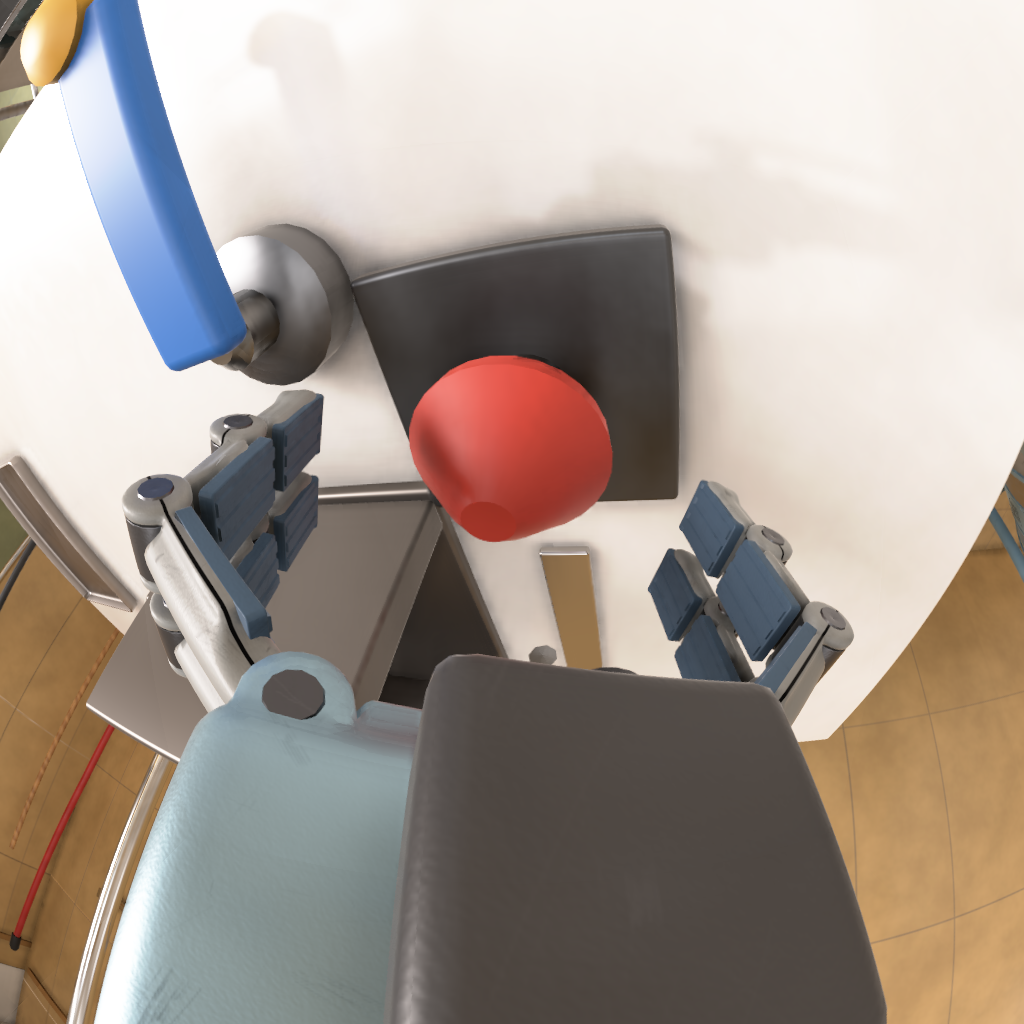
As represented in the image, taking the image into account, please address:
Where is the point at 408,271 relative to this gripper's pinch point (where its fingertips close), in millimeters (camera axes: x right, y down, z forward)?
(-35, -84, 5)

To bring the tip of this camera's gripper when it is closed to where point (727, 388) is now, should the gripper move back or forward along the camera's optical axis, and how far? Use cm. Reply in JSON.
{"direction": "forward", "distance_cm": 2.6}

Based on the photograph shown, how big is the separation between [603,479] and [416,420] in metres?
0.06

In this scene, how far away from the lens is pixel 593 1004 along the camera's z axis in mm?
14

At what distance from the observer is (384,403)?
21.2 centimetres

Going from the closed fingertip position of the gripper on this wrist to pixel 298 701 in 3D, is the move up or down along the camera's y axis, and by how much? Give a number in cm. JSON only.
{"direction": "down", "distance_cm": 2.5}

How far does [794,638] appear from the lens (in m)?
0.08

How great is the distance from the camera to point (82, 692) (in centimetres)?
118.1

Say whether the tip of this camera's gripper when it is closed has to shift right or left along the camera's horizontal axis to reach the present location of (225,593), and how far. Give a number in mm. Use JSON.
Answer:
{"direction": "left", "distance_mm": 39}

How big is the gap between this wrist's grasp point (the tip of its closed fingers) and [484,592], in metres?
0.16

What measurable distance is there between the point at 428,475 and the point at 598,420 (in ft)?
0.18

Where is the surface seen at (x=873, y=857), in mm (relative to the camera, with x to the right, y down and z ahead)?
(870, 831, 679)

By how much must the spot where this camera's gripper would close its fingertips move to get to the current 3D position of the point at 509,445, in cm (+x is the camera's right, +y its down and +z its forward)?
(0.2, -1.5, -2.2)

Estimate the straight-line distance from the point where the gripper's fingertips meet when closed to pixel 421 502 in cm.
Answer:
9.8

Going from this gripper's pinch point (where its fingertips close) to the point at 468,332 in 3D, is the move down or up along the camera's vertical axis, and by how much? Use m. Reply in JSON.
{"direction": "up", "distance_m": 0.064}

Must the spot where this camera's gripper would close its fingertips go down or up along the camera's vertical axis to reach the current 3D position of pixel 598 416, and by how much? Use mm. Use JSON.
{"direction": "up", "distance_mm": 25}

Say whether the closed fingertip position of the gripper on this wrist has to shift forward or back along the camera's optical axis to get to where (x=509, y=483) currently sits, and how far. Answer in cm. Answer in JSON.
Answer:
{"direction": "back", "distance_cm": 2.3}

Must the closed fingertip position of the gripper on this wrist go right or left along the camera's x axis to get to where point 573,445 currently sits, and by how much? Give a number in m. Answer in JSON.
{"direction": "right", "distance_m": 0.020}

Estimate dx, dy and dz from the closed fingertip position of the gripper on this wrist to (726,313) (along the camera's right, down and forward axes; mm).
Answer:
(83, -71, 5)

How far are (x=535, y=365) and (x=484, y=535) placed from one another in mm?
51
